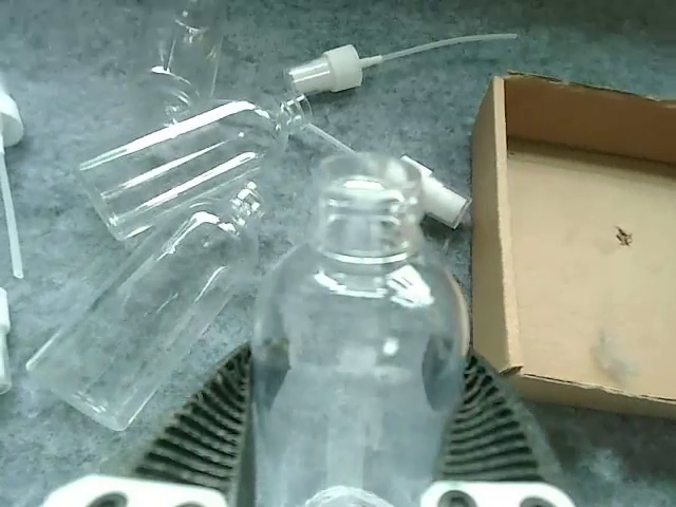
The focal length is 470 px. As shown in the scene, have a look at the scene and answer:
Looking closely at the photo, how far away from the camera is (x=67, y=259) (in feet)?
0.725

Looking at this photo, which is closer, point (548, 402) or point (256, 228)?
point (548, 402)

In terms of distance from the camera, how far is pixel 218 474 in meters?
0.082

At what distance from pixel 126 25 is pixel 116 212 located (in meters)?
0.137

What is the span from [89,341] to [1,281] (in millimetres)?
52

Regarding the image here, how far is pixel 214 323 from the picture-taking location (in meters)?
0.214

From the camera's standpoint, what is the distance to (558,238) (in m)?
0.254

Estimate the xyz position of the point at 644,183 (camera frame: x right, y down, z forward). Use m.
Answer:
(0.172, -0.041, 0.279)

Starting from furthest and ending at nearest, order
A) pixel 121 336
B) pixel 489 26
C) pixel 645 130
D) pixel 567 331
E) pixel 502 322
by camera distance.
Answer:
1. pixel 489 26
2. pixel 645 130
3. pixel 567 331
4. pixel 121 336
5. pixel 502 322

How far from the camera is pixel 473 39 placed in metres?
0.322

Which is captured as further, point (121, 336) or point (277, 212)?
point (277, 212)

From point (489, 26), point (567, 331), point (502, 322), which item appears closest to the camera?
point (502, 322)

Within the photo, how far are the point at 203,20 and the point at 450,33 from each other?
0.163 m

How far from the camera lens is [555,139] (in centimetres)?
28.1

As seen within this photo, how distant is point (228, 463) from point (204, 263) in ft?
0.504

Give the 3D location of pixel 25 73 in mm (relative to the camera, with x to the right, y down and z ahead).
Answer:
(-184, -103, 269)

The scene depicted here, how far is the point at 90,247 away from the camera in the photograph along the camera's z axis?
0.739 feet

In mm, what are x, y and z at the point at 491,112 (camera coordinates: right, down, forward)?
(71, -71, 241)

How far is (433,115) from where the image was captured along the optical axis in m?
0.288

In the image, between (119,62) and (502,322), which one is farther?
(119,62)

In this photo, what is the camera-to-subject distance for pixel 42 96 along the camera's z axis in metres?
0.263

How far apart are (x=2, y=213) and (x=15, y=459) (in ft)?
0.378
